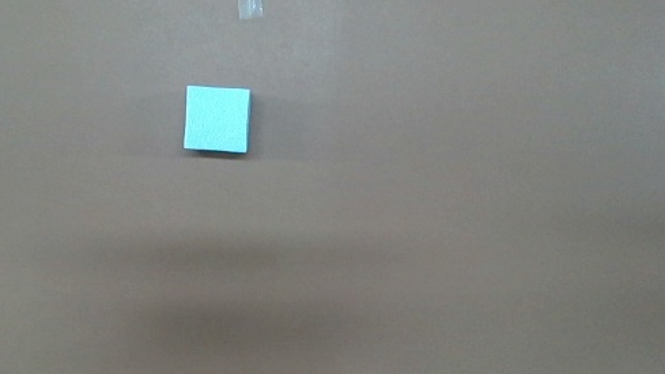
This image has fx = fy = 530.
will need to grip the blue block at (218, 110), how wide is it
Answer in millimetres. 59 millimetres.
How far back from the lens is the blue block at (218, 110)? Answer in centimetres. 51.1 centimetres.
